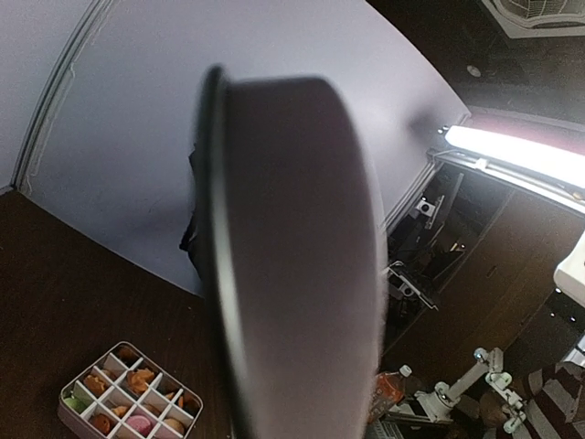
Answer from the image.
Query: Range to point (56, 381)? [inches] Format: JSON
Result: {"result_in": 13.2}
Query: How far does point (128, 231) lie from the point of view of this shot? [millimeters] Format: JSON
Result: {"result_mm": 771}
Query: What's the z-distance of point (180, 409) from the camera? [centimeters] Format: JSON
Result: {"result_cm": 41.2}
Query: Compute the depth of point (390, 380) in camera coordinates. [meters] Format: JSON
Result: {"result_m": 0.725}
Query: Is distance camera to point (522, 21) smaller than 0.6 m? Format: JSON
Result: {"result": false}
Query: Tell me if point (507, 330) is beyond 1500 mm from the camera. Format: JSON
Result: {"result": true}
